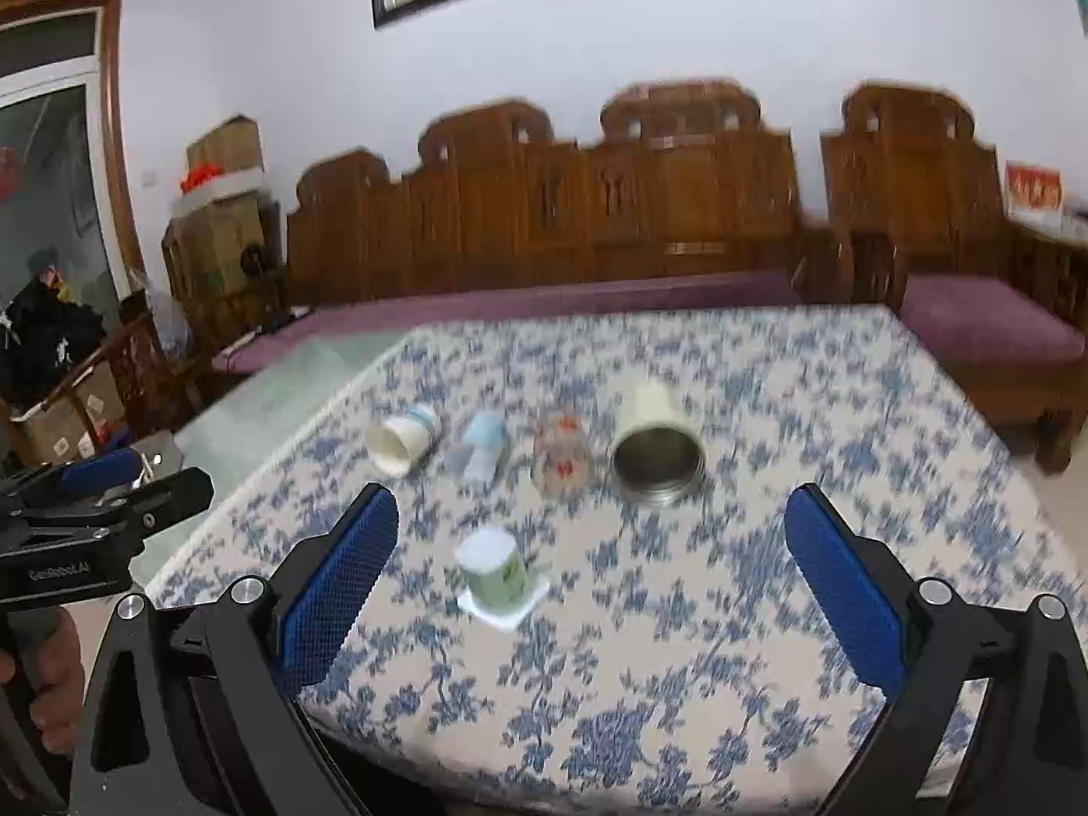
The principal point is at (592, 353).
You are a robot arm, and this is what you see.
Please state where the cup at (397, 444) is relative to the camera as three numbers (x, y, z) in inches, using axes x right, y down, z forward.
-9.0, 4.1, 20.8
